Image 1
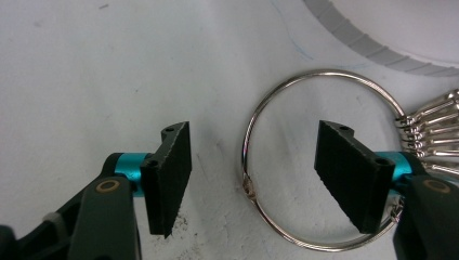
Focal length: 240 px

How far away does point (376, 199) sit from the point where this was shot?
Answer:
Approximately 6 cm
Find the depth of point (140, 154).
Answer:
Approximately 7 cm
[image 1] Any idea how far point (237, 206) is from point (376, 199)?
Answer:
Approximately 7 cm
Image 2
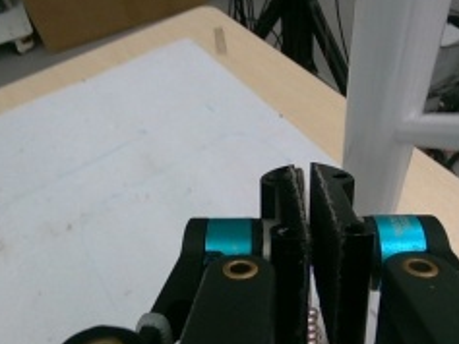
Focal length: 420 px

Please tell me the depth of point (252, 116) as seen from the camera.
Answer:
Approximately 40 cm
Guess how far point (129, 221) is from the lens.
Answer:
Approximately 34 cm
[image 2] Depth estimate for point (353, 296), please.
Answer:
Approximately 8 cm
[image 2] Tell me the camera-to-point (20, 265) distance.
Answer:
Approximately 33 cm
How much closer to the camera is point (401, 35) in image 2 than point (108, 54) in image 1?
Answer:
3 cm
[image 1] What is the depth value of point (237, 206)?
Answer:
Approximately 12 cm
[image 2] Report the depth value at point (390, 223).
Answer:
Approximately 8 cm
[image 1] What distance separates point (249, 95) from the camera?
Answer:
Approximately 12 cm
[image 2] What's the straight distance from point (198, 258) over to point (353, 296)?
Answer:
Approximately 3 cm
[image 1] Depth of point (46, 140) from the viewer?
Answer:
Approximately 12 cm
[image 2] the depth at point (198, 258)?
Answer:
Approximately 8 cm
